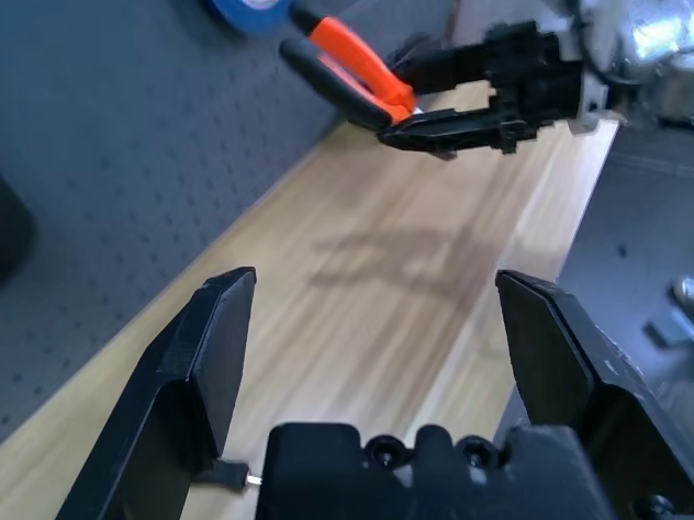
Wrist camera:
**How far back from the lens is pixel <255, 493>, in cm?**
Approx. 27.9 cm

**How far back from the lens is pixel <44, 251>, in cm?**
Approx. 26.0 cm

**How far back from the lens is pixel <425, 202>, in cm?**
Approx. 43.9 cm

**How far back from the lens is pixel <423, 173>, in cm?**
Approx. 46.5 cm

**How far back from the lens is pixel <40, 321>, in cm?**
Approx. 27.8 cm

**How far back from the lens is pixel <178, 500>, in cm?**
Approx. 8.2 cm

